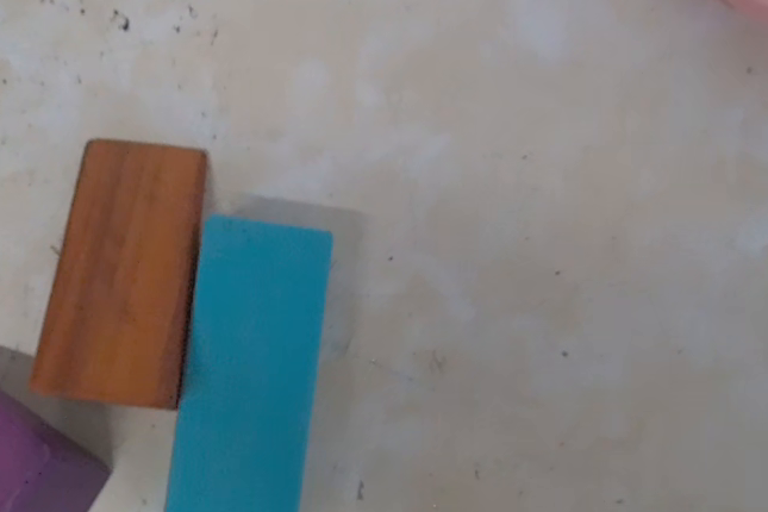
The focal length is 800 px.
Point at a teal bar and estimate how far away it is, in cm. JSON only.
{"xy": [260, 280], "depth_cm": 17.8}
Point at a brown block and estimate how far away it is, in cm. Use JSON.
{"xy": [110, 355], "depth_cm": 17.0}
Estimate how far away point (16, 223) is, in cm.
19.4
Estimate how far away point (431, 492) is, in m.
0.187
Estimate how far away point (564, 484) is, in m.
0.187
